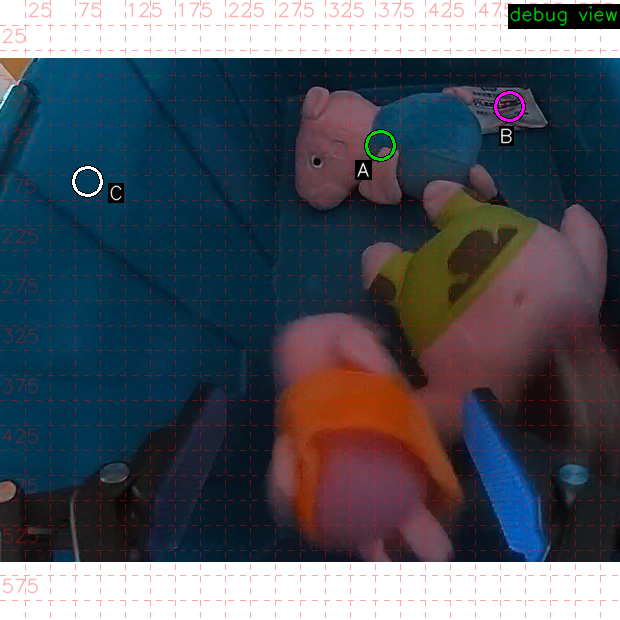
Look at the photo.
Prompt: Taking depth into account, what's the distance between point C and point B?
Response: approx. 45.2 cm

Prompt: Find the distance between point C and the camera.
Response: approx. 16.3 cm

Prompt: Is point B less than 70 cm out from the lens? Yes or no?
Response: yes

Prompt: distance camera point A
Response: approx. 35.6 cm

